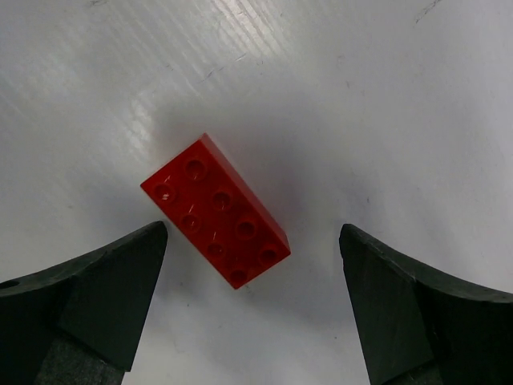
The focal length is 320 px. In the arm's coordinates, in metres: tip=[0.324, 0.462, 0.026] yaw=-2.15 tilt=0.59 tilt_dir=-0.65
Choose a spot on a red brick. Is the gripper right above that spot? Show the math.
Red brick: at (217, 210)
Going straight down, the gripper lands at: (251, 229)
Error right in the picture ≈ -0.014 m
Error up in the picture ≈ 0.016 m
Picture right, in the arm's axes = (cos(yaw), sin(yaw)) = (cos(-2.15), sin(-2.15)) = (-0.547, -0.837)
Picture up, in the arm's axes = (-sin(yaw), cos(yaw)) = (0.837, -0.547)
Move = error right · picture right + error up · picture up = -0.014 · (-0.547, -0.837) + 0.016 · (0.837, -0.547) = (0.021, 0.003) m
Goal = tip + move = (0.324, 0.462) + (0.021, 0.003) = (0.345, 0.465) m
Distance to move = √(0.021² + 0.003²) = 0.021 m
Lined up (within 0.02 m)? 0.021 ≥ 0.02, so no
